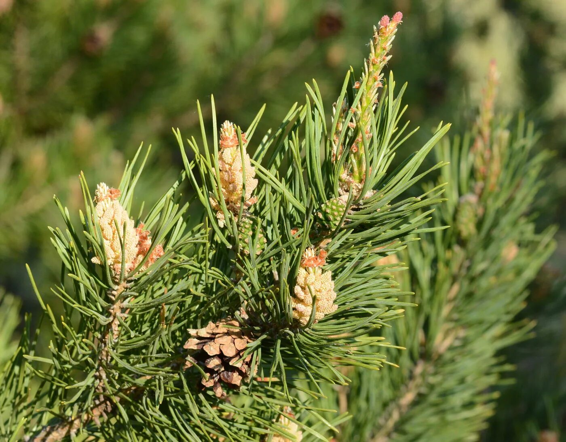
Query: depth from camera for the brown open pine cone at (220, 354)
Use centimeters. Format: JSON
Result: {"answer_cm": 43}
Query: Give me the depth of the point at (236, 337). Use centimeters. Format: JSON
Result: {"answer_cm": 43}
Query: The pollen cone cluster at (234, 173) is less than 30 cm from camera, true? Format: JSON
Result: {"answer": false}
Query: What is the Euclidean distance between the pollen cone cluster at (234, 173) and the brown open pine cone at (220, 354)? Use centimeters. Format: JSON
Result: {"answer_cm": 9}
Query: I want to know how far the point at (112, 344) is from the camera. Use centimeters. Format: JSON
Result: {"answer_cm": 45}
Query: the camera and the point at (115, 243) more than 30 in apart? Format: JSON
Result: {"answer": false}
